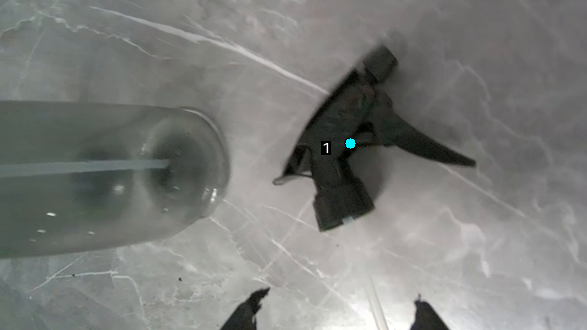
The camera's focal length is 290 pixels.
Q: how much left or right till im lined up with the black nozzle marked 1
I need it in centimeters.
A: right 1.2 cm
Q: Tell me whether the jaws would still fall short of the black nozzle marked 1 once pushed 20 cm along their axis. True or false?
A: false
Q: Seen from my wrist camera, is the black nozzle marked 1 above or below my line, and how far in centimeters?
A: up 2.4 cm
